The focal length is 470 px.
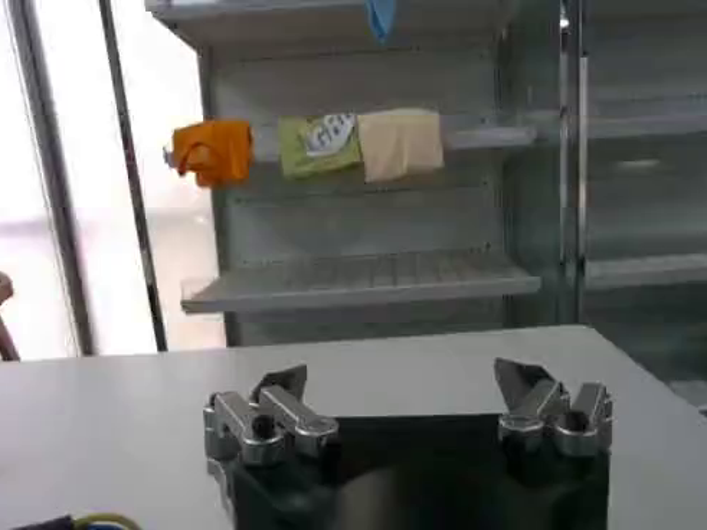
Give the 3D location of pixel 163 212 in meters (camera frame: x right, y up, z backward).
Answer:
(-0.696, 0.192, -1.786)

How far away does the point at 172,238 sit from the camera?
180.4 cm

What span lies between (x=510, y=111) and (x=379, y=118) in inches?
19.30

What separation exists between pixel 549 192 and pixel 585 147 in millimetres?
132

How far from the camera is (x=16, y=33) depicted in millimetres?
1727

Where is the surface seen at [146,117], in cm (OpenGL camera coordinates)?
(-73.4, 52.4, -172.9)

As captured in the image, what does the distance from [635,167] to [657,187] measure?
0.335 feet

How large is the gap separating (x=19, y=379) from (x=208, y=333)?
1.271 meters

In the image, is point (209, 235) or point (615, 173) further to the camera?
point (209, 235)

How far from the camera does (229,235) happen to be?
1.545m

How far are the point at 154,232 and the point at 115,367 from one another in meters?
1.297

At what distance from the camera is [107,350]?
1932 millimetres

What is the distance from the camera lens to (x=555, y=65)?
38.74 inches

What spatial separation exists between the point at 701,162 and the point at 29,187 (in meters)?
2.382

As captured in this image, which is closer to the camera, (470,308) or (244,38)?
(244,38)

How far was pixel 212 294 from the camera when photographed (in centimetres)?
125.2

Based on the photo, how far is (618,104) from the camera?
4.575 feet

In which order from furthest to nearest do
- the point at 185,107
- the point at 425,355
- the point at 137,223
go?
1. the point at 185,107
2. the point at 137,223
3. the point at 425,355

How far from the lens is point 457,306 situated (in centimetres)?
150.7

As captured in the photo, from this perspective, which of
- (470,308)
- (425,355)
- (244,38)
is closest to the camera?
(425,355)

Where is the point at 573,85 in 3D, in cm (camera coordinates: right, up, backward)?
(46.1, 37.5, -94.8)

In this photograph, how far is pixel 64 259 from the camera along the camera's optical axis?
1.866 metres

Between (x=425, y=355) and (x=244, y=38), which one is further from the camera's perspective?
(x=244, y=38)
